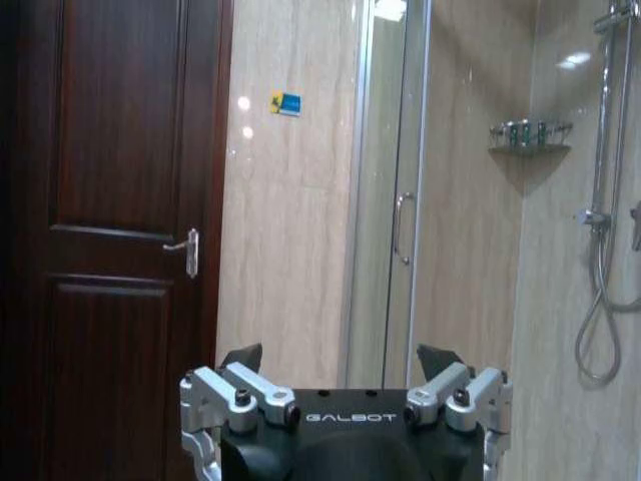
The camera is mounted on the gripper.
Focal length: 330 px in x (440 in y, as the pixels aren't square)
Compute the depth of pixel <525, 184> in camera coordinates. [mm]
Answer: roughly 1540 millimetres
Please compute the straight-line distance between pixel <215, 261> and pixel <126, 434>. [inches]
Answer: roughly 25.2 inches
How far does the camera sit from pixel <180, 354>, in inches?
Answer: roughly 51.0 inches
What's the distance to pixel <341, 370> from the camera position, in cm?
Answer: roughly 133.3 centimetres
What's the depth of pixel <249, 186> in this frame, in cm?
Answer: roughly 125.6 centimetres
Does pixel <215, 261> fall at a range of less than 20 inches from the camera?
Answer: no
